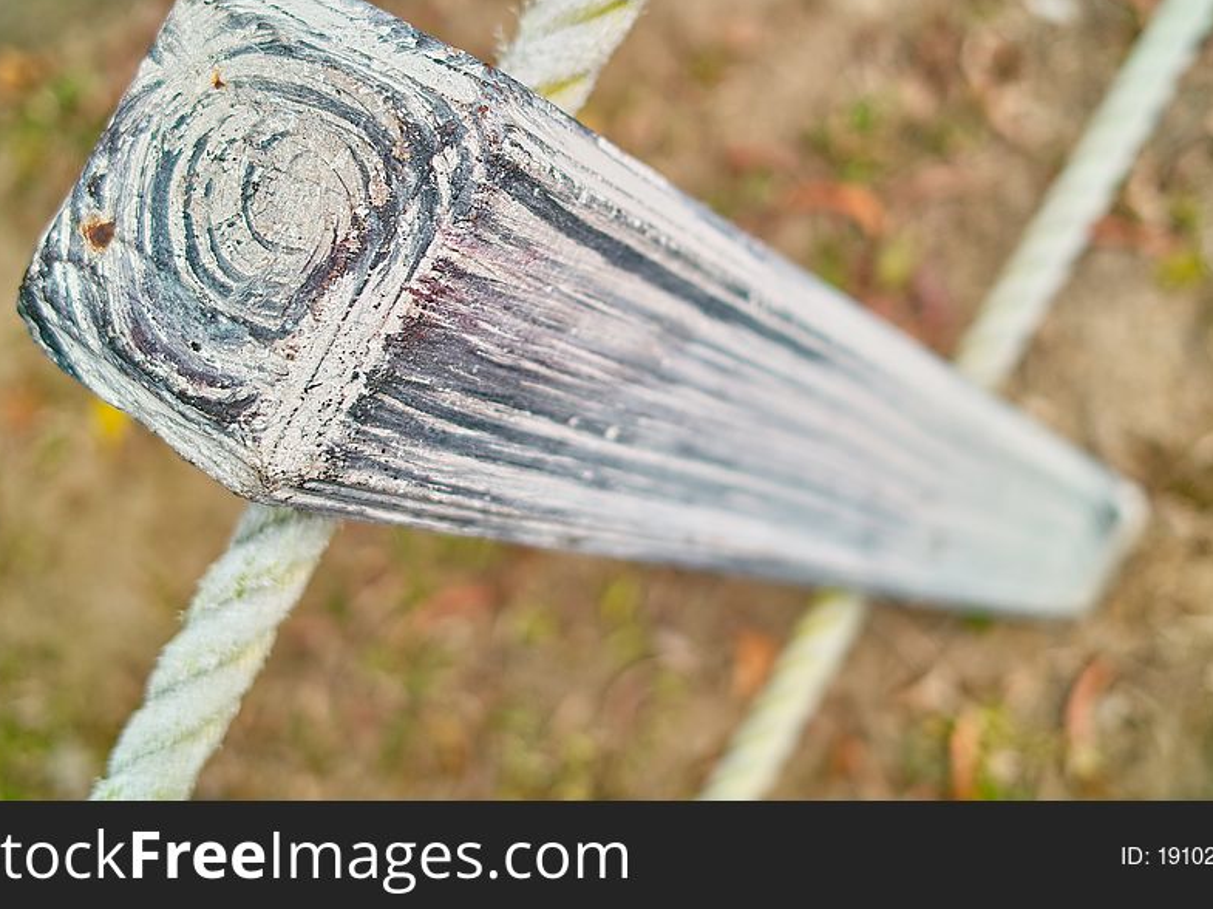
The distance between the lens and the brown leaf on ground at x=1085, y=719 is 73.0 cm.
